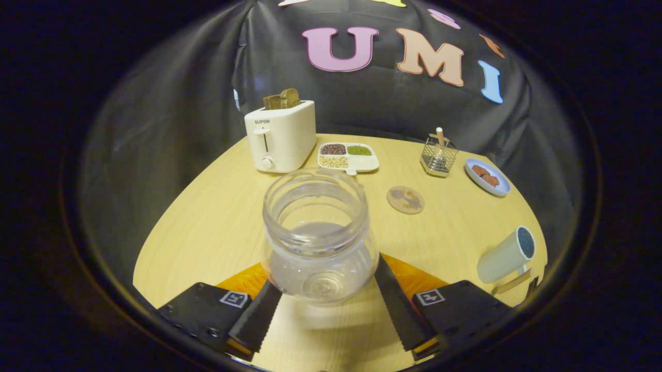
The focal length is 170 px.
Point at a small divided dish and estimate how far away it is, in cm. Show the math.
Pixel: (362, 163)
Edge pixels: (317, 158), (377, 158)
Apparent size = 377 − 317 = 60 px
Real size ≈ 15.0 cm
Distance from the camera = focal length × real size ÷ apparent size = 170 × 15.0 ÷ 60 = 42.5 cm
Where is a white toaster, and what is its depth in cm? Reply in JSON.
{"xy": [279, 128], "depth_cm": 28.6}
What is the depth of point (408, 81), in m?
0.496
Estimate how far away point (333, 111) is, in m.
0.625
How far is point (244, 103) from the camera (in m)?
0.572
